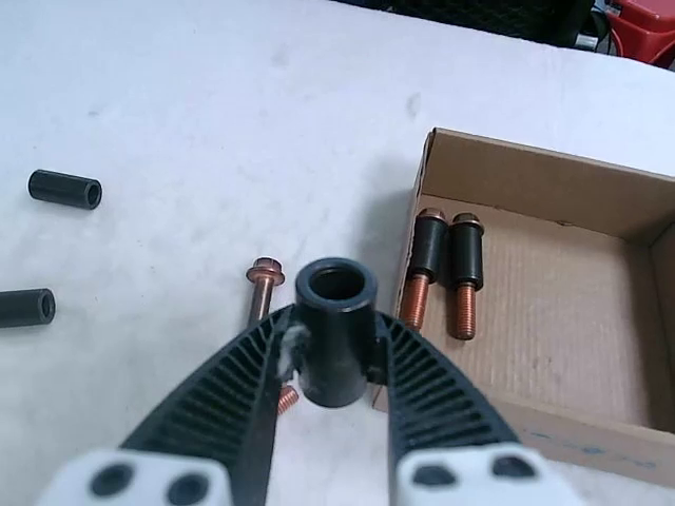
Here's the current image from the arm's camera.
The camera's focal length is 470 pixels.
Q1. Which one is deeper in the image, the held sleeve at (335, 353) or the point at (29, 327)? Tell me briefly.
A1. the point at (29, 327)

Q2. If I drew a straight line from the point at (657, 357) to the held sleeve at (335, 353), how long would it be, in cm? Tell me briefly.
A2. It comes to 23.4 centimetres.

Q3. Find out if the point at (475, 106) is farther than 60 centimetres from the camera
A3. no

